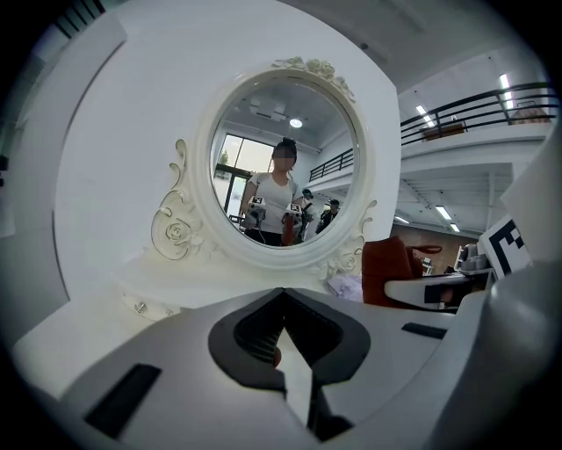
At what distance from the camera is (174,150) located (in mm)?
250

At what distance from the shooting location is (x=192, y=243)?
11.55 inches

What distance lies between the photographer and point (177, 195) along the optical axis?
26.9cm

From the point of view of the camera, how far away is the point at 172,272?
28.4 cm

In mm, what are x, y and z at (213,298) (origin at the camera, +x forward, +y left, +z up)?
(311, 187, -205)

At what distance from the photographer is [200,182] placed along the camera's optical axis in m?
0.276

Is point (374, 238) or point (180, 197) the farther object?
point (374, 238)

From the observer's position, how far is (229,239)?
315 millimetres

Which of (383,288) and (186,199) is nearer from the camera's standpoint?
(383,288)

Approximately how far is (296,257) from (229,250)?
0.178 metres

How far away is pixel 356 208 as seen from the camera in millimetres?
380

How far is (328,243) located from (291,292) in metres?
0.307

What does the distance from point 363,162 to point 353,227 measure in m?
0.219

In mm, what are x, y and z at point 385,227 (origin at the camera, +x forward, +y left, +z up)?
(463, -424, -16)

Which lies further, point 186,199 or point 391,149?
point 391,149

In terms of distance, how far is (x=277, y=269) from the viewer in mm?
350

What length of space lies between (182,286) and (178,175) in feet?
0.952
